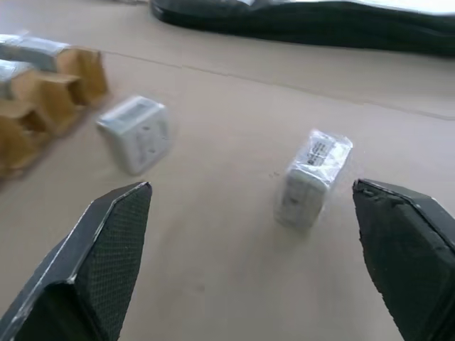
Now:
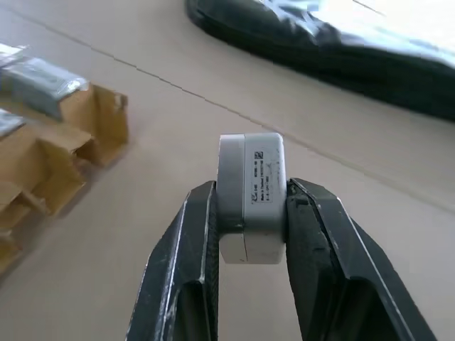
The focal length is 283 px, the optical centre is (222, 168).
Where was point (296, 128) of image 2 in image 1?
[238, 70]
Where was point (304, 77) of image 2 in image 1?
[247, 40]
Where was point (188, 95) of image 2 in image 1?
[154, 62]
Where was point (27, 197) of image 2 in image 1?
[38, 112]
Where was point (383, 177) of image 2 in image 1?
[304, 88]
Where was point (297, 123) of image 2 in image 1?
[239, 67]
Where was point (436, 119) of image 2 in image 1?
[354, 51]
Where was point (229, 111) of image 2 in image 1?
[185, 67]
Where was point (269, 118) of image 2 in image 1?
[217, 67]
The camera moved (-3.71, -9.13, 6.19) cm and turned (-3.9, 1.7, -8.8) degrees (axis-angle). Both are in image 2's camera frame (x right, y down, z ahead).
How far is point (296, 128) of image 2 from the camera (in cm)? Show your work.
Match in image 1: (238, 70)
Lens distortion: small
With the camera's turn undone = (238, 70) rotated by (3.9, -1.7, 8.8) degrees = (247, 51)
Shift in y = 51 - 128 = -77 px
Pixels from centre = 51 - 168 = -117 px
Depth = (focal length * move down - pixels from centre * move ahead) / shift = (283 * (-9.13) - (-117) * 6.19) / (-77) = (-2583.79 - (-724.23)) / (-77) = -1859.56 / (-77) = 24.2 cm
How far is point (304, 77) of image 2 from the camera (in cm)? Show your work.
Match in image 1: (247, 40)
Lens distortion: small
With the camera's turn undone = (247, 40) rotated by (3.9, -1.7, 8.8) degrees = (261, 21)
Shift in y = 21 - 77 = -56 px
Pixels from centre = 21 - 168 = -147 px
Depth = (focal length * move down - pixels from centre * move ahead) / shift = (283 * (-9.13) - (-147) * 6.19) / (-56) = (-2583.79 - (-909.93)) / (-56) = -1673.86 / (-56) = 29.9 cm
